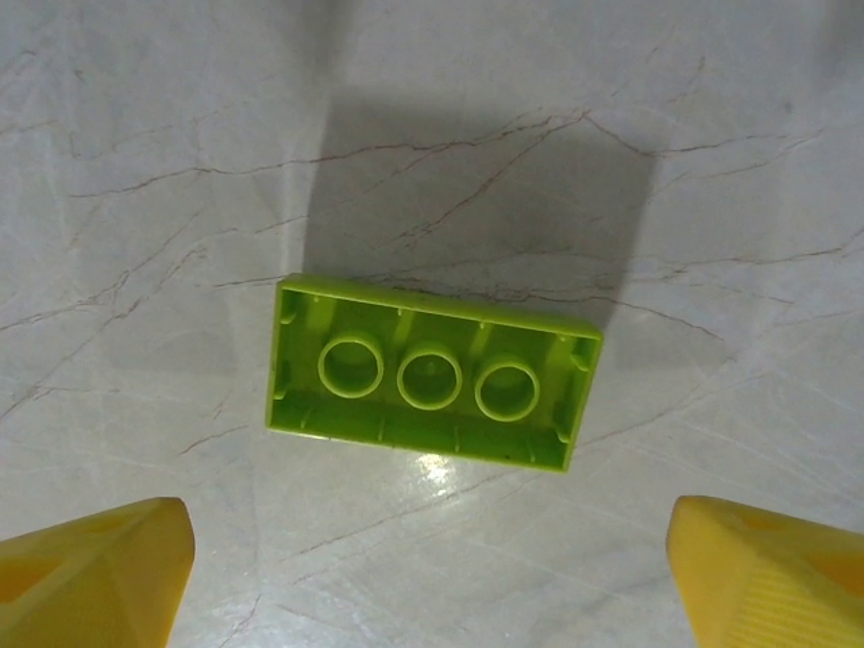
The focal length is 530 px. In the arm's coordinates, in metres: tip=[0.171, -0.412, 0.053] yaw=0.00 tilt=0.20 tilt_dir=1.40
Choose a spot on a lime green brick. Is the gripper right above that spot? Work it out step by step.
Lime green brick: pixel (429, 389)
Where the gripper would land: (422, 438)
Offset right in the picture: about 0.001 m
Offset up in the picture: about 0.017 m
Picture right, in the arm's axes = (cos(yaw), sin(yaw)) = (cos(0.00), sin(0.00)) = (1.000, 0.000)
Picture up, in the arm's axes = (-sin(yaw), cos(yaw)) = (0.000, 1.000)
Move = offset right * picture right + offset up * picture up = 0.001 * (1.000, 0.000) + 0.017 * (0.000, 1.000) = (0.001, 0.017) m
New position = tip + move = (0.171, -0.412) + (0.001, 0.017) = (0.172, -0.395) m
Distance to move = sqrt(0.001^2 + 0.017^2) = 0.017 m
Lined up (within 0.02 m)? 0.017 < 0.02, so yes
